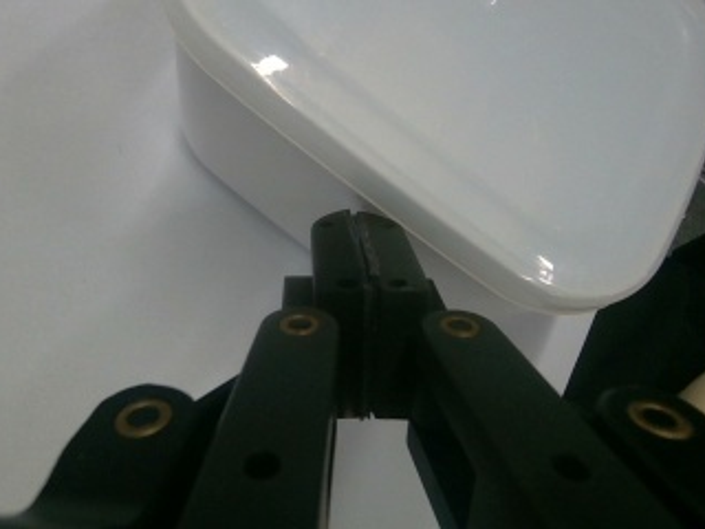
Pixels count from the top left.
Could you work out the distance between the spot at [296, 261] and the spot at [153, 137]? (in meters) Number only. 0.059
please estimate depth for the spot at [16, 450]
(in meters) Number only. 0.111
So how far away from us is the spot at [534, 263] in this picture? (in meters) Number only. 0.094
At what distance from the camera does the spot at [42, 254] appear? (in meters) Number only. 0.125
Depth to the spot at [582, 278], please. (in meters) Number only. 0.097
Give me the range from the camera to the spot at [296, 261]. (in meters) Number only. 0.148
